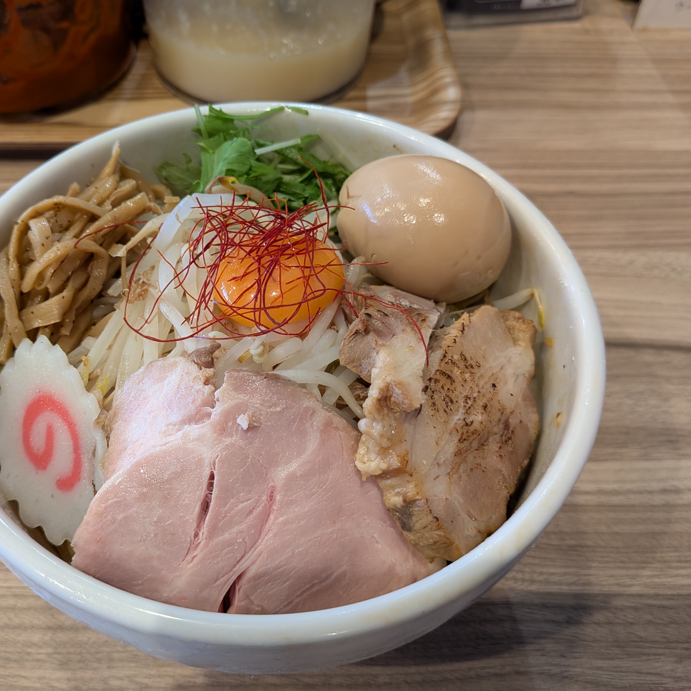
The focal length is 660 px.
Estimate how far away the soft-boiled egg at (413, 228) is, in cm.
21.7
